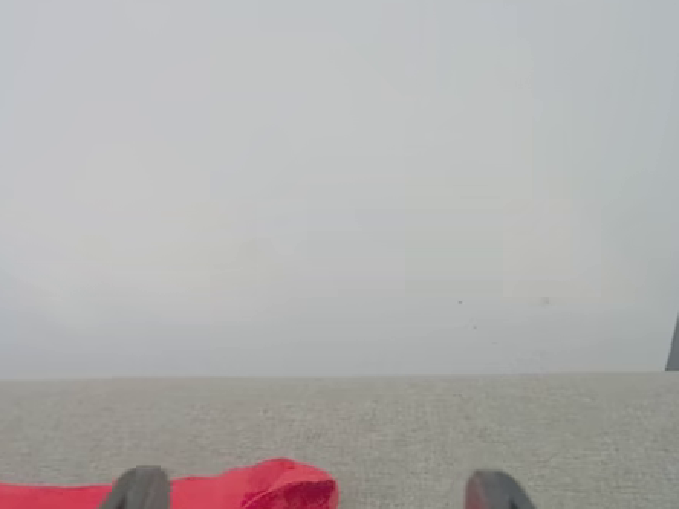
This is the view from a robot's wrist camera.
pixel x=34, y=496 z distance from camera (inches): 13.9
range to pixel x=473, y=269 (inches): 23.1
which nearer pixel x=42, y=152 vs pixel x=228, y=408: pixel x=228, y=408
